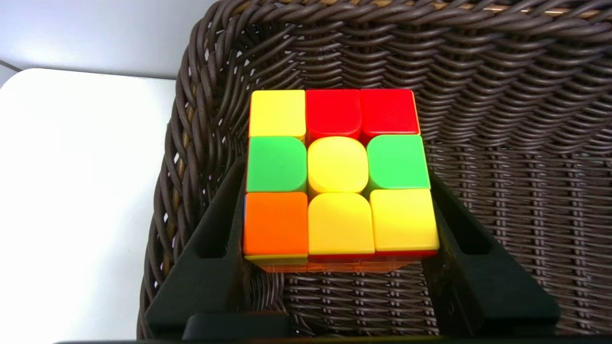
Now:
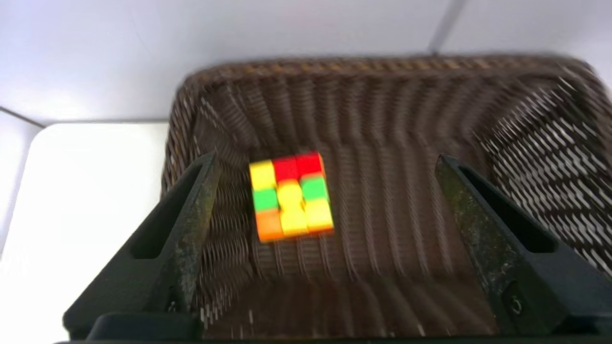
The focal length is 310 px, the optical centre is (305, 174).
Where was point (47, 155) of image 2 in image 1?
[18, 108]
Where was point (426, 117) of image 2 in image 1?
[603, 117]
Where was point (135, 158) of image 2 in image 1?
[132, 127]
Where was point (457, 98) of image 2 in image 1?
out of view
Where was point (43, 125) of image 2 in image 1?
[17, 67]
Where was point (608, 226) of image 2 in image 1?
out of view
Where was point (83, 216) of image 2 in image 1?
[60, 198]
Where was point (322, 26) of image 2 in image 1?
out of view
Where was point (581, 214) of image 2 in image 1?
out of view
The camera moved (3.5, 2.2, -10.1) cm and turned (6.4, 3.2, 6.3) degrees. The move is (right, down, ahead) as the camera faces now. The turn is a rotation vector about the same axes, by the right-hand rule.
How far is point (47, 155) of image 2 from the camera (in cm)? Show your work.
Match in image 1: (18, 108)
Lens distortion: small
With the camera's turn undone = (18, 108) rotated by (-6.4, -3.2, -6.3) degrees = (-16, 175)
Parallax in x = -16 - 47 = -63 px
Pixels from centre = -16 - 305 = -321 px
Depth = (focal length * move right - pixels from centre * move ahead) / parallax = (310 * 3.5 - (-321) * (-10.1)) / (-63) = (1085 - 3242.1) / (-63) = -2157.1 / (-63) = 34.2 cm
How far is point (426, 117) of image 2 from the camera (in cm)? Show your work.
Match in image 1: (603, 117)
Lens distortion: small
With the camera's turn undone = (603, 117) rotated by (-6.4, -3.2, -6.3) degrees = (561, 125)
Parallax in x = 561 - 426 = 135 px
Pixels from centre = 561 - 305 = 256 px
Depth = (focal length * move right - pixels from centre * move ahead) / parallax = (310 * 3.5 - 256 * (-10.1)) / 135 = (1085 - (-2585.6)) / 135 = 3670.6 / 135 = 27.2 cm
